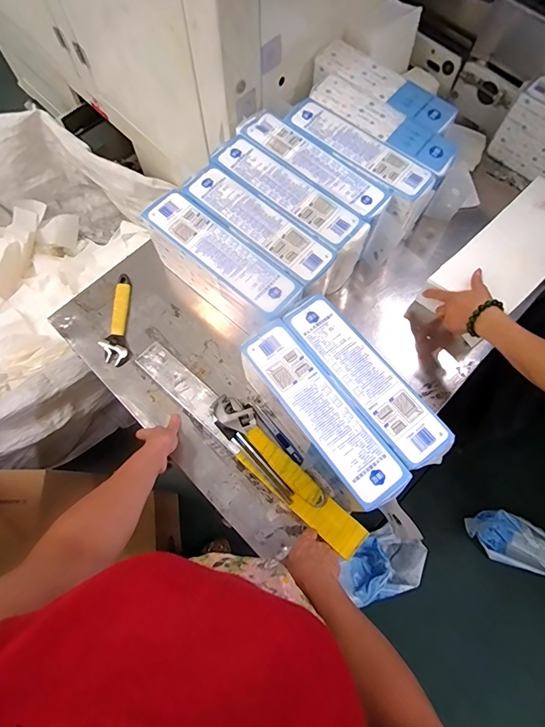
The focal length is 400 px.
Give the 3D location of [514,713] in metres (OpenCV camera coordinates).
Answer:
(0.753, 1.090, 1.231)

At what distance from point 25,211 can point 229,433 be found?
4.787 ft

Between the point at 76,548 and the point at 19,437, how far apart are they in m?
0.75

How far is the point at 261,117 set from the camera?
79.5cm

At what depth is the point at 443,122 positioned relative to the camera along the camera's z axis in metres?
0.80

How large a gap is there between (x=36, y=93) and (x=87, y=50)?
39.21 inches

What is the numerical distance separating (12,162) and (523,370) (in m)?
1.82

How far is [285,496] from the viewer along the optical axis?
702 millimetres

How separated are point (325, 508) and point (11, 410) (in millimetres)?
846

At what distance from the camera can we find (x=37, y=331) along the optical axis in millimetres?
1384

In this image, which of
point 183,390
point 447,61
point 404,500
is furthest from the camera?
point 404,500

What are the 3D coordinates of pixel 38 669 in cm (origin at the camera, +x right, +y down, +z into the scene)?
(-13.0, 17.0, 21.9)

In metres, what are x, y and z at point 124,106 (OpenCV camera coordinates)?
(-0.448, -0.776, 1.194)

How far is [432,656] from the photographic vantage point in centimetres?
141.5

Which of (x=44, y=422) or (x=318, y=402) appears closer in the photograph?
(x=318, y=402)

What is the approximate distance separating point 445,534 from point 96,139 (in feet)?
6.21

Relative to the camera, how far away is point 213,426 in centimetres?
74.9

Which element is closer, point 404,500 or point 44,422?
point 44,422

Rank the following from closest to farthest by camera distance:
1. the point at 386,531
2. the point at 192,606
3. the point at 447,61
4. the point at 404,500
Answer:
the point at 192,606, the point at 447,61, the point at 386,531, the point at 404,500

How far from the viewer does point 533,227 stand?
2.628 ft

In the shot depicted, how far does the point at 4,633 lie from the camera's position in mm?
240

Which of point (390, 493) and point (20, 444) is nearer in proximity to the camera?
point (390, 493)

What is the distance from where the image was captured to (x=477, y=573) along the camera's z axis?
1.36m
